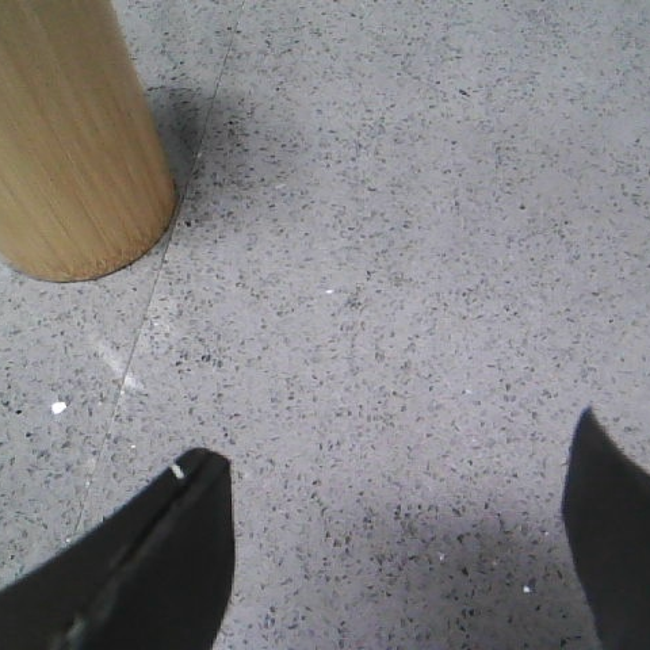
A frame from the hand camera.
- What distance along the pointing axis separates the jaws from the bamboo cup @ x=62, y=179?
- Along the gripper's pointing direction, the bamboo cup @ x=62, y=179 lies ahead of the fingertips by 13.3 cm.
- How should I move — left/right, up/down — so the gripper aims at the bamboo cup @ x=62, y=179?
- The lateral and vertical move bringing the gripper in line with the bamboo cup @ x=62, y=179 is 11.3 cm left and 3.2 cm up.
